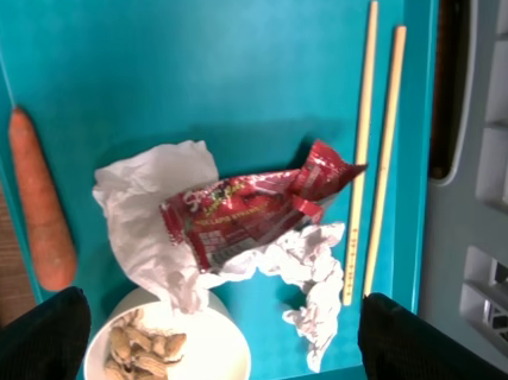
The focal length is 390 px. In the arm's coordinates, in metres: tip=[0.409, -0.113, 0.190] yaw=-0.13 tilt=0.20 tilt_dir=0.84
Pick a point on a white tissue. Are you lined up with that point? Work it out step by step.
White tissue: pixel (170, 169)
Going straight down, the gripper lands at: (195, 146)
Offset right in the image ≈ -0.017 m
Offset up in the image ≈ -0.015 m
Image right, in the arm's axes = (cos(yaw), sin(yaw)) = (cos(-0.13), sin(-0.13)) = (0.992, -0.130)
Image up, in the arm's axes = (-sin(yaw), cos(yaw)) = (0.130, 0.992)
Move = offset right × image right + offset up × image up = -0.017 × (0.992, -0.130) + (-0.015) × (0.130, 0.992) = (-0.019, -0.013) m
New position = tip + move = (0.409, -0.113) + (-0.019, -0.013) = (0.390, -0.126) m
Length of the move = √((-0.019)² + (-0.013)²) = 0.023 m
Lined up (within 0.02 m)? 0.023 ≥ 0.02, so no
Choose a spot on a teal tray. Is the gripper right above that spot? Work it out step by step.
Teal tray: pixel (149, 51)
Going straight down, the gripper lands at: (195, 146)
Offset right in the image ≈ -0.029 m
Offset up in the image ≈ 0.063 m
Image right, in the arm's axes = (cos(yaw), sin(yaw)) = (cos(-0.13), sin(-0.13)) = (0.992, -0.130)
Image up, in the arm's axes = (-sin(yaw), cos(yaw)) = (0.130, 0.992)
Move = offset right × image right + offset up × image up = -0.029 × (0.992, -0.130) + 0.063 × (0.130, 0.992) = (-0.021, 0.066) m
New position = tip + move = (0.409, -0.113) + (-0.021, 0.066) = (0.388, -0.047) m
Length of the move = √((-0.021)² + 0.066²) = 0.069 m
Lined up (within 0.02 m)? 0.069 ≥ 0.02, so no
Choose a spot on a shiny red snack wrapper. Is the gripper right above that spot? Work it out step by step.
Shiny red snack wrapper: pixel (229, 216)
Going straight down, the gripper lands at: (195, 146)
Offset right in the image ≈ 0.021 m
Offset up in the image ≈ -0.044 m
Image right, in the arm's axes = (cos(yaw), sin(yaw)) = (cos(-0.13), sin(-0.13)) = (0.992, -0.130)
Image up, in the arm's axes = (-sin(yaw), cos(yaw)) = (0.130, 0.992)
Move = offset right × image right + offset up × image up = 0.021 × (0.992, -0.130) + (-0.044) × (0.130, 0.992) = (0.015, -0.046) m
New position = tip + move = (0.409, -0.113) + (0.015, -0.046) = (0.424, -0.159) m
Length of the move = √(0.015² + (-0.046)²) = 0.048 m
Lined up (within 0.02 m)? 0.048 ≥ 0.02, so no
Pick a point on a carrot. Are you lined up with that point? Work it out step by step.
Carrot: pixel (51, 247)
Going straight down, the gripper lands at: (195, 146)
Offset right in the image ≈ -0.099 m
Offset up in the image ≈ -0.065 m
Image right, in the arm's axes = (cos(yaw), sin(yaw)) = (cos(-0.13), sin(-0.13)) = (0.992, -0.130)
Image up, in the arm's axes = (-sin(yaw), cos(yaw)) = (0.130, 0.992)
Move = offset right × image right + offset up × image up = -0.099 × (0.992, -0.130) + (-0.065) × (0.130, 0.992) = (-0.107, -0.052) m
New position = tip + move = (0.409, -0.113) + (-0.107, -0.052) = (0.302, -0.165) m
Length of the move = √((-0.107)² + (-0.052)²) = 0.119 m
Lined up (within 0.02 m)? 0.119 ≥ 0.02, so no
